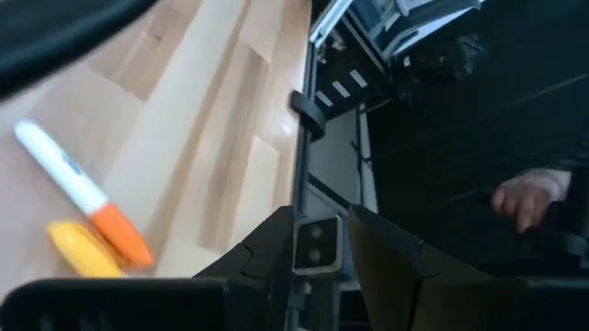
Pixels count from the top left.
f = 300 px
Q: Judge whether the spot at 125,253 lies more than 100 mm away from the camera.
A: yes
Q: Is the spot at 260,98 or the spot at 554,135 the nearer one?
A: the spot at 260,98
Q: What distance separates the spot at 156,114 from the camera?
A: around 197 mm
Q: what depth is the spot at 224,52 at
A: around 273 mm
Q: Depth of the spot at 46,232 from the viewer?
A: around 134 mm
